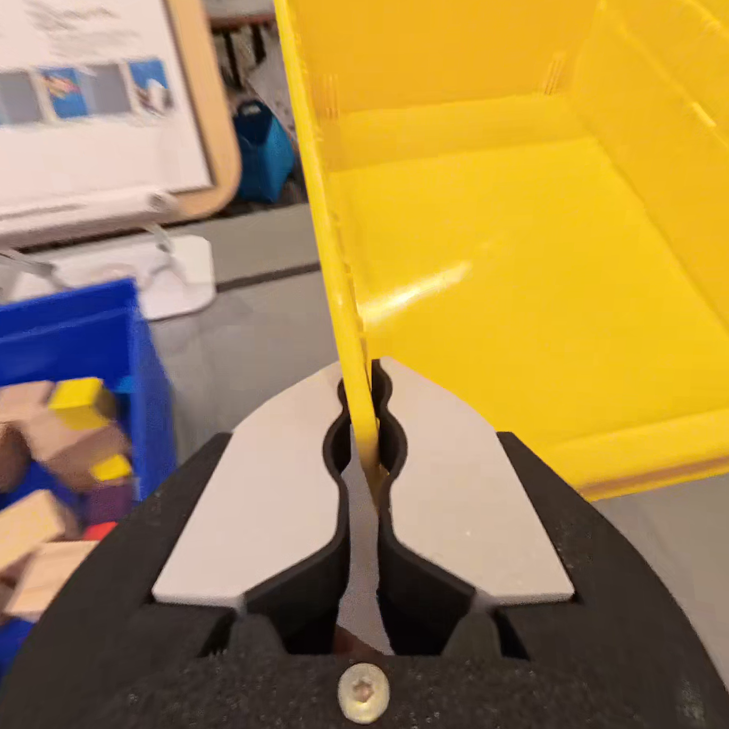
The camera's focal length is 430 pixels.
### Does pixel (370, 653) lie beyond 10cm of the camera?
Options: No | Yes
Yes

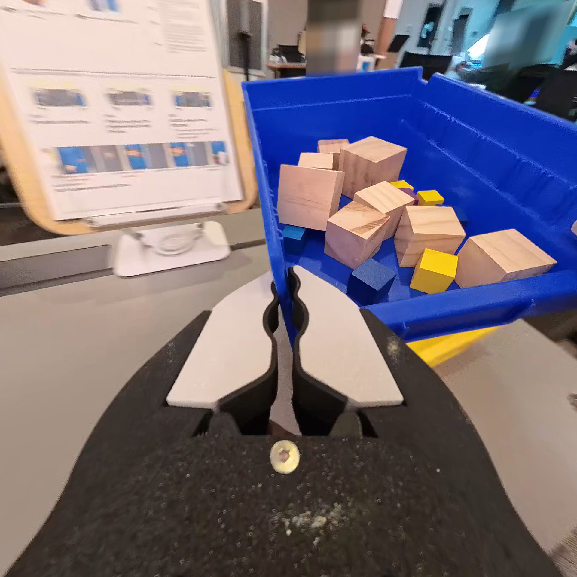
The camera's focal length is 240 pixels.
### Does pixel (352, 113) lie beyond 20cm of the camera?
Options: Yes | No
Yes

